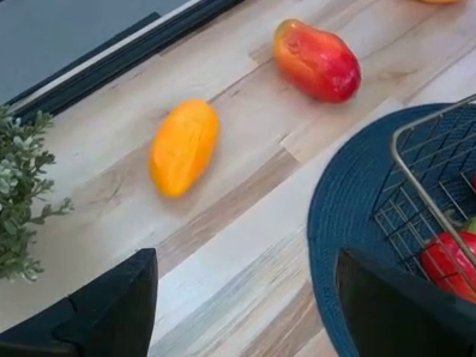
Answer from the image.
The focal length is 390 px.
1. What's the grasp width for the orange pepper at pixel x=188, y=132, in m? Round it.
Around 0.06 metres.
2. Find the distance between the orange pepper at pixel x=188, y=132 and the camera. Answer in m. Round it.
Around 0.38 metres.
